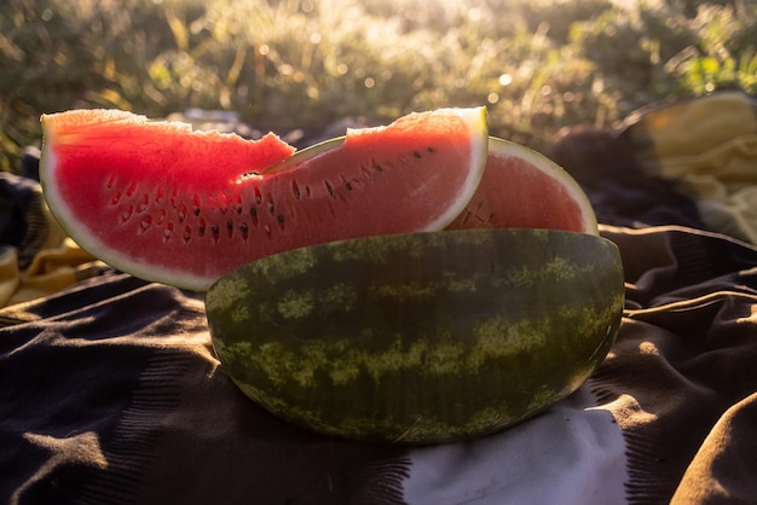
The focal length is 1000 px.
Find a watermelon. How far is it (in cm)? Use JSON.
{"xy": [240, 191], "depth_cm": 62.4}
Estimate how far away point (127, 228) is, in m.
0.630
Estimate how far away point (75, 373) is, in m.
0.658
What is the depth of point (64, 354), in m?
0.668
